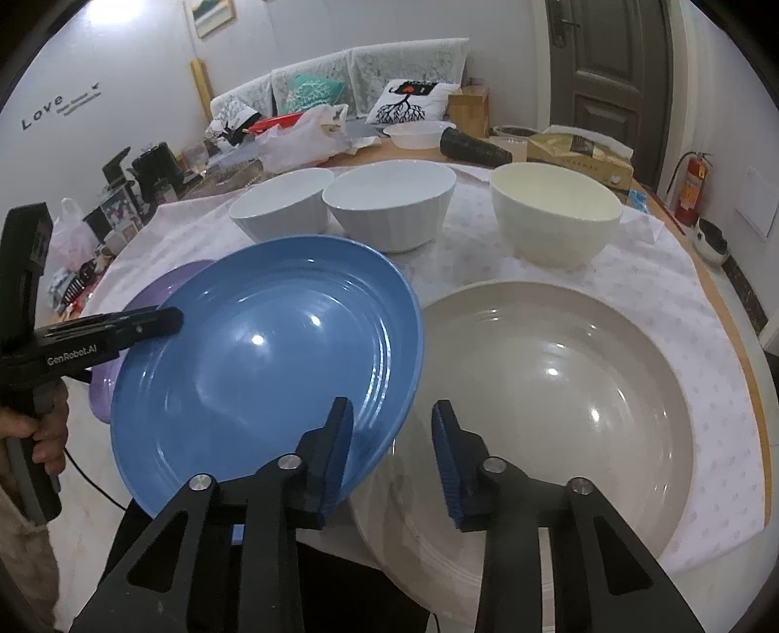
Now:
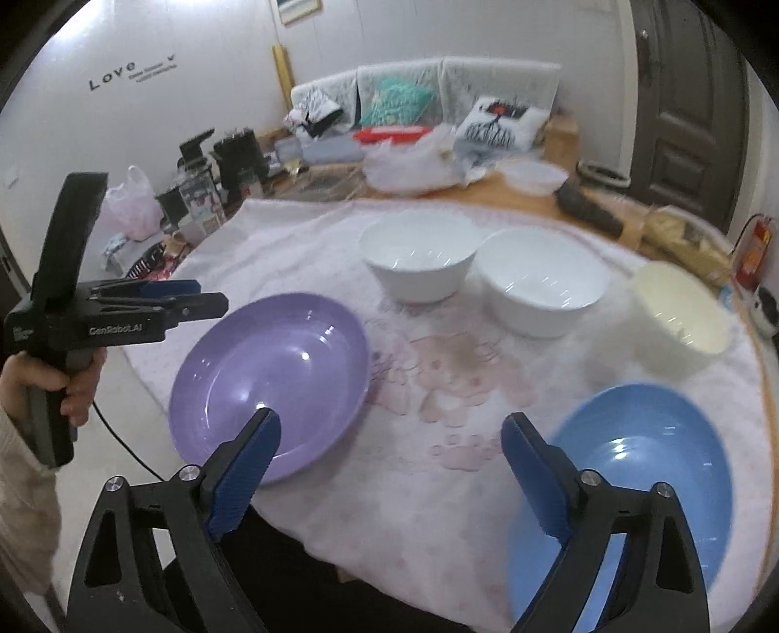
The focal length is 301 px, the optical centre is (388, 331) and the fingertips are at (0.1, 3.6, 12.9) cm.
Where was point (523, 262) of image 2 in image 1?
[373, 187]
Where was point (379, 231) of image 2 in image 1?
[252, 197]
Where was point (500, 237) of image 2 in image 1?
[352, 174]
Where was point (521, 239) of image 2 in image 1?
[374, 173]
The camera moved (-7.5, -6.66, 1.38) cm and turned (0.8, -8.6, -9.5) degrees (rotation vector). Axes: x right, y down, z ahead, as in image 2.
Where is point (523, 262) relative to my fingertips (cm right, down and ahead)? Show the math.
In image 1: (373, 187)
Lens distortion: too large to triangulate
Depth by eye ≈ 27.4 cm
Right of the camera ≈ 13.5 cm
Down from the camera ≈ -7.0 cm
From the fingertips = (right, down, depth) - fingertips = (13.5, -7.0, 27.4) - (0.1, 3.6, 12.9) = (13.4, -10.6, 14.5) cm
Between the fingers? no
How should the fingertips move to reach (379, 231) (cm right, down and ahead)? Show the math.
In image 1: (252, 197)
Lens distortion: too large to triangulate
Depth by eye ≈ 31.1 cm
Right of the camera ≈ -1.0 cm
Down from the camera ≈ -10.8 cm
From the fingertips = (right, down, depth) - fingertips = (-1.0, -10.8, 31.1) - (0.1, 3.6, 12.9) = (-1.1, -14.4, 18.2) cm
Between the fingers? no
